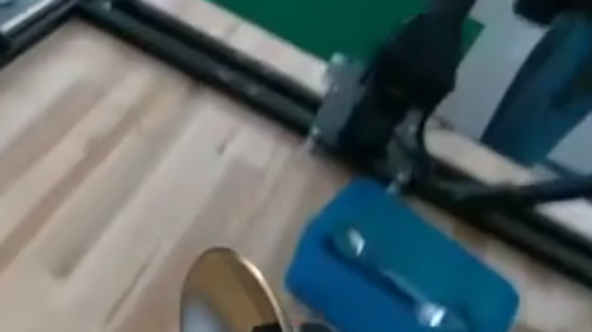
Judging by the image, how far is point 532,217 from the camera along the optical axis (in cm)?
78.7

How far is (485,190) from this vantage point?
741mm

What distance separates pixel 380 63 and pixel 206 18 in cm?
27.4

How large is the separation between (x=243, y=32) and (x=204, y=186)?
30.3 centimetres

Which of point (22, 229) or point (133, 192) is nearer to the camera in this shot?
point (22, 229)

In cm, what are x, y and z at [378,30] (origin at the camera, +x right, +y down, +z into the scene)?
(20.1, -33.6, 167.1)

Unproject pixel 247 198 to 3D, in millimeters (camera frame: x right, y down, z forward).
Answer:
(-50, 33, 634)

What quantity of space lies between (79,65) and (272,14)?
3.658ft

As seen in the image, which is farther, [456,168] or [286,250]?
[456,168]

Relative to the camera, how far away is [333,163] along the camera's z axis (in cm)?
74.0

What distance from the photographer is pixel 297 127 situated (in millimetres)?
750

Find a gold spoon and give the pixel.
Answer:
[229, 311]

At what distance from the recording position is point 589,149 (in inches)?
111.50

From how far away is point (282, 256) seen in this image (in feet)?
1.948

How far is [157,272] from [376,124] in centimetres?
31.4

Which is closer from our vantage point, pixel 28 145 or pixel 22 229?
pixel 22 229

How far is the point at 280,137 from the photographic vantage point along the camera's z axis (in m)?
0.735

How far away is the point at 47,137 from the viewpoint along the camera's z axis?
0.582 meters
